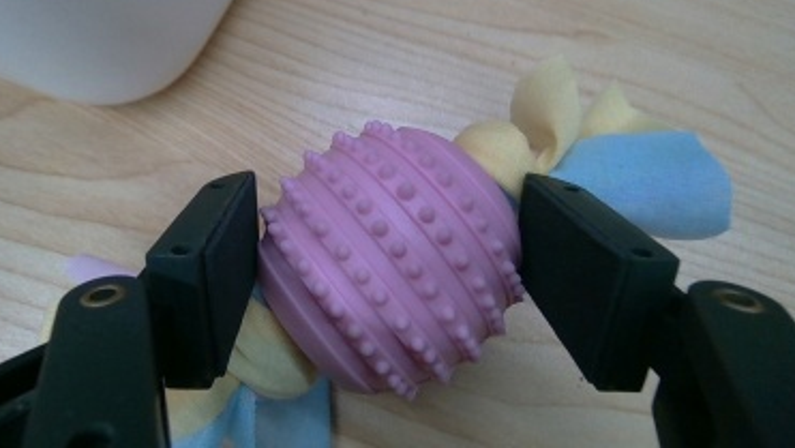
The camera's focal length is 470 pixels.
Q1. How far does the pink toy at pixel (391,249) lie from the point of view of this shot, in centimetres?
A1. 8.1cm, roughly.

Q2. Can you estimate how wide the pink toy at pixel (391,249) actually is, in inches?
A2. About 1.9in across.

